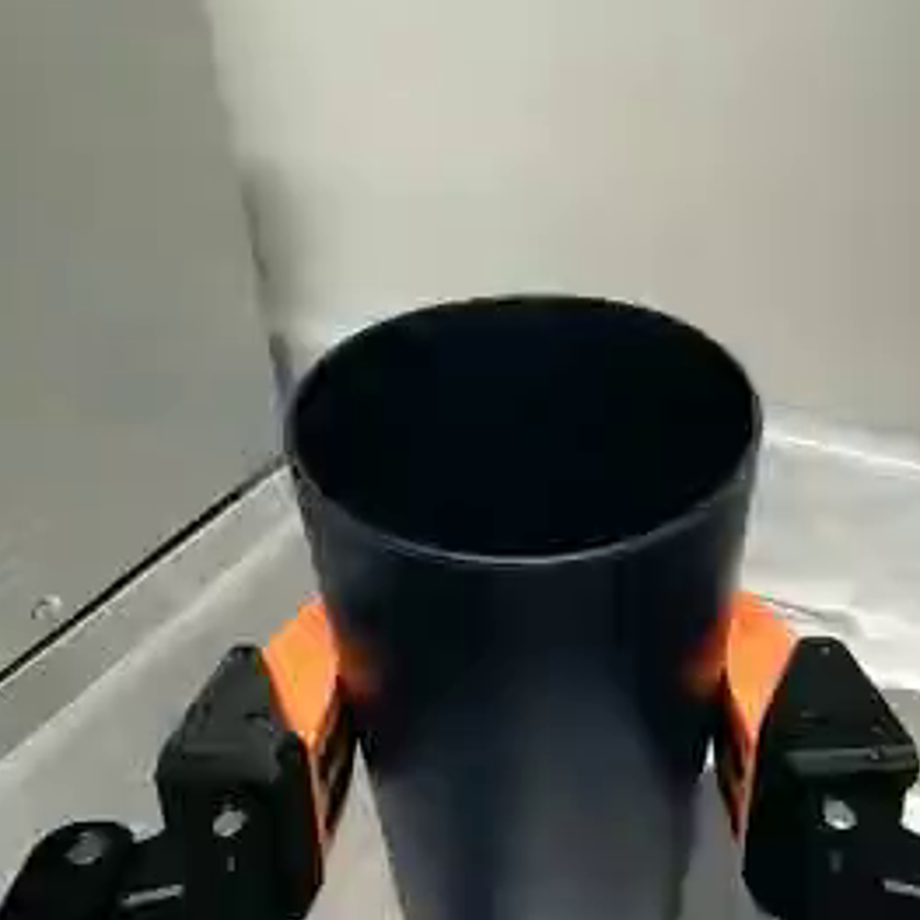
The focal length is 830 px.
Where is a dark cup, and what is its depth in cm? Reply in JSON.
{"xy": [529, 466], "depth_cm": 19.2}
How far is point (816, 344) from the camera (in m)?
0.412
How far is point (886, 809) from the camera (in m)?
0.128
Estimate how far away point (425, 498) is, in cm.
18.9
